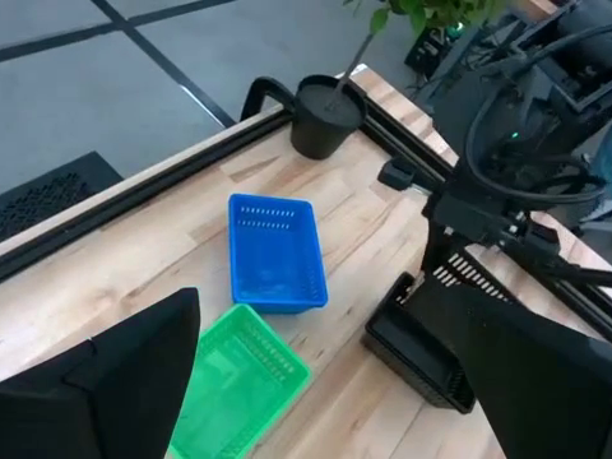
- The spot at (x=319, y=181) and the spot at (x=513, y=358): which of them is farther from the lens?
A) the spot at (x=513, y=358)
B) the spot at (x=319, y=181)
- B
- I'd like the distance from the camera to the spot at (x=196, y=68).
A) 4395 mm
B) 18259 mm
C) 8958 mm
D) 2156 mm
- D
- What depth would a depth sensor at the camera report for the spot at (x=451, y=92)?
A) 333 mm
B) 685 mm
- A
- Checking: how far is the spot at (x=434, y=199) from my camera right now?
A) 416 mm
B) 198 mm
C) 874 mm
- A
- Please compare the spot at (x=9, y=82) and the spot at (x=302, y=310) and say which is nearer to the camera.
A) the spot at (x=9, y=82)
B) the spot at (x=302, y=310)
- B
